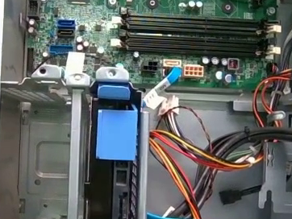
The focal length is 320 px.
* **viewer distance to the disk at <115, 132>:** 16.8 cm
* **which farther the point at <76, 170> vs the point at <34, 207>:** The point at <34, 207>
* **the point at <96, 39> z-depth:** 31.0 cm
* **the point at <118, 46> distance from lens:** 30.0 cm
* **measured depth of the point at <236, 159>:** 30.0 cm
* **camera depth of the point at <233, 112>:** 34.1 cm
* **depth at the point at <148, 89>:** 32.4 cm
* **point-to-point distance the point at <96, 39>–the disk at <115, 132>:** 16.7 cm
